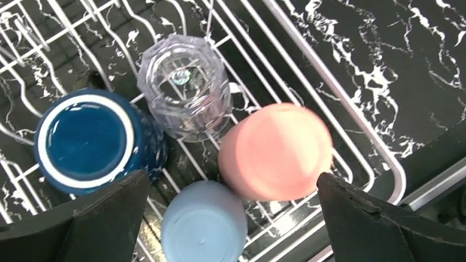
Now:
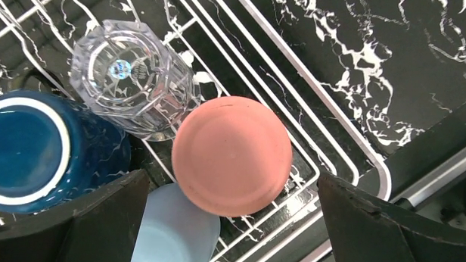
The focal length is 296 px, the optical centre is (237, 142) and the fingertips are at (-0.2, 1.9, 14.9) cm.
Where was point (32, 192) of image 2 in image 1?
[99, 178]
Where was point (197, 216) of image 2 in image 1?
[239, 205]
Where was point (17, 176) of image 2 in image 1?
[85, 164]
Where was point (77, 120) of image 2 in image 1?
[138, 117]
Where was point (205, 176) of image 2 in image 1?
[263, 166]
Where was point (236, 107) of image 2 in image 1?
[290, 111]
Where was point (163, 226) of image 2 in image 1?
[217, 209]
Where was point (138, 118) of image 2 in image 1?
[189, 119]
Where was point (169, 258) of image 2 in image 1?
[222, 237]
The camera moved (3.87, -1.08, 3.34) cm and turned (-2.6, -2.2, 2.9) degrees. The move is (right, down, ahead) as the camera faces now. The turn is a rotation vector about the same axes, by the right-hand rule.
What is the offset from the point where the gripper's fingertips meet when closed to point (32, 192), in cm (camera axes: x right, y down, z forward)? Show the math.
In image 1: (99, 178)
Lens distortion: small
Corrected for the turn = (99, 178) rotated by (2.6, 2.2, -2.9) degrees = (115, 170)
Shift in x = 115 - 32 = 83 px
Pixels from centre = 115 - 237 = -122 px
Depth = (focal length * move right - pixels from centre * move ahead) / shift = (296 * 3.87 - (-122) * 3.34) / 83 = (1145.52 - (-407.48)) / 83 = 1553 / 83 = 18.7 cm
Right of the camera ~ -13.1 cm
Down from the camera ~ 3.3 cm
From the fingertips = (right, down, depth) - fingertips = (-13.1, 3.3, 18.7) - (-0.2, 1.9, 14.9) = (-12.9, 1.4, 3.8) cm
Between the fingers? no
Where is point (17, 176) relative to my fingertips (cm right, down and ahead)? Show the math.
In image 1: (85, 164)
Lens distortion: small
Corrected for the turn = (85, 164) rotated by (2.6, 2.2, -2.9) degrees = (100, 157)
Shift in x = 100 - 17 = 83 px
Pixels from centre = 100 - 237 = -137 px
Depth = (focal length * move right - pixels from centre * move ahead) / shift = (296 * 3.87 - (-137) * 3.34) / 83 = (1145.52 - (-457.58)) / 83 = 1603.1 / 83 = 19.3 cm
Right of the camera ~ -14.5 cm
Down from the camera ~ 2.3 cm
From the fingertips = (right, down, depth) - fingertips = (-14.5, 2.3, 19.3) - (-0.2, 1.9, 14.9) = (-14.3, 0.4, 4.4) cm
Between the fingers? no
